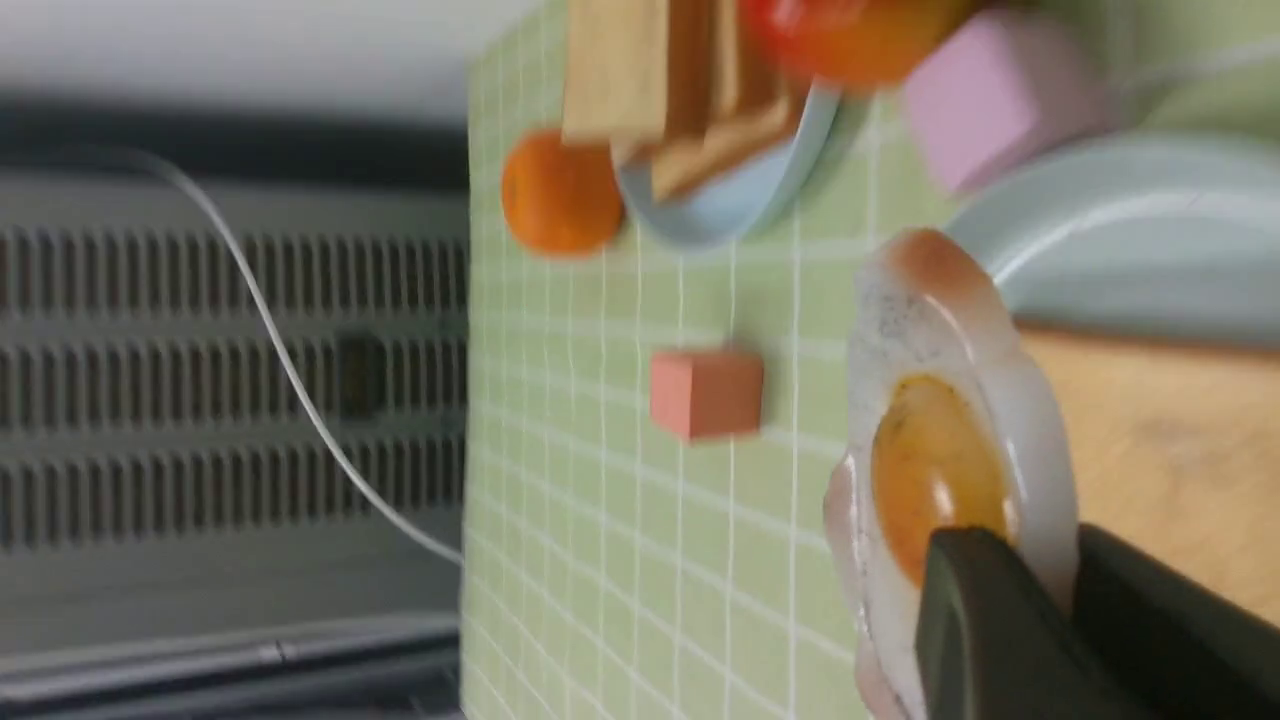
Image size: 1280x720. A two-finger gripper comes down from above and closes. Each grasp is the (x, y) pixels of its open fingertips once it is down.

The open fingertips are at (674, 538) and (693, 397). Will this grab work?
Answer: No

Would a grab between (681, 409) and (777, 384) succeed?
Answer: Yes

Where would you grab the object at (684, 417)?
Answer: [[705, 459], [727, 305]]

